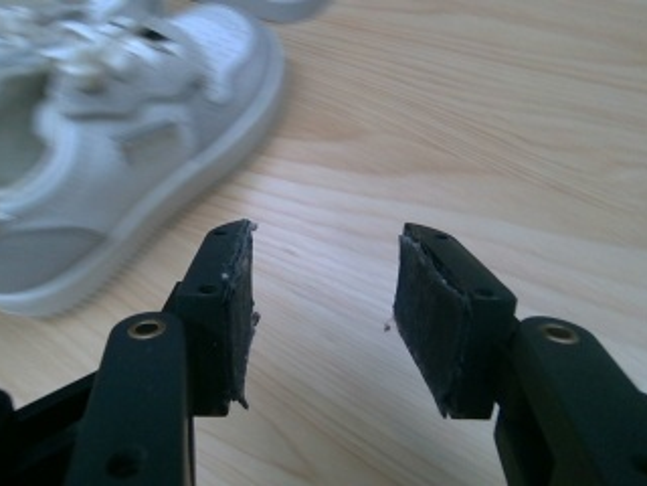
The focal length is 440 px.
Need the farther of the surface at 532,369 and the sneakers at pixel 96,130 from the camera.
the sneakers at pixel 96,130

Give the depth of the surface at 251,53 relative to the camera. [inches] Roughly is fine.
7 inches

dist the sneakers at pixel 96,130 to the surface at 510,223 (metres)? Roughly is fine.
0.15 metres

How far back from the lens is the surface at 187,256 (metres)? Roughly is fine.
0.17 metres

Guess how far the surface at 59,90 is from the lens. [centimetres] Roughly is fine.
14 centimetres

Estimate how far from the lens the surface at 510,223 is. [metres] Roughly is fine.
0.17 metres

